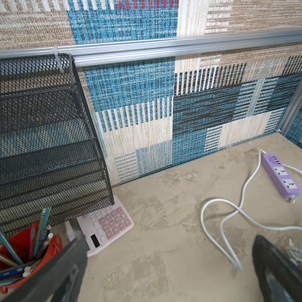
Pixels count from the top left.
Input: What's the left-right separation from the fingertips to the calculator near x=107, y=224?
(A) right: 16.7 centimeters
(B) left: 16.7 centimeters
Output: (B)
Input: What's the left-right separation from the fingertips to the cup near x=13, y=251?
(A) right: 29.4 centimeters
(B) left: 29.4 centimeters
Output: (B)
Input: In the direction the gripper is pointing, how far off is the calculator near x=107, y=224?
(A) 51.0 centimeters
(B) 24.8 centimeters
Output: (B)
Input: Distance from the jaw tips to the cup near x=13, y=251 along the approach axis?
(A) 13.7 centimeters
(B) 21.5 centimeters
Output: (A)
